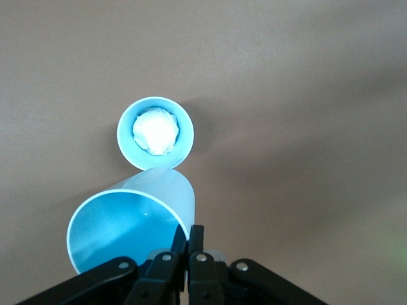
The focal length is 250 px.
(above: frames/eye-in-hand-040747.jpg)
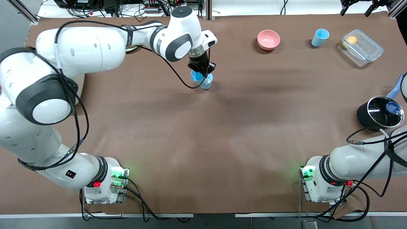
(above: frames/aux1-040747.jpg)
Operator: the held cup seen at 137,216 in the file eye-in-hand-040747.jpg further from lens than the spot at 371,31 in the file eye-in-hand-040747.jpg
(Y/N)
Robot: N
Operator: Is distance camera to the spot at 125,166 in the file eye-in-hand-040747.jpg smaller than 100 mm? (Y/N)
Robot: N
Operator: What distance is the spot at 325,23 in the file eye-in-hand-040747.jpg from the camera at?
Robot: 350 mm
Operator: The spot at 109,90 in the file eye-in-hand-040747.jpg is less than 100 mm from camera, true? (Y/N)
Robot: N
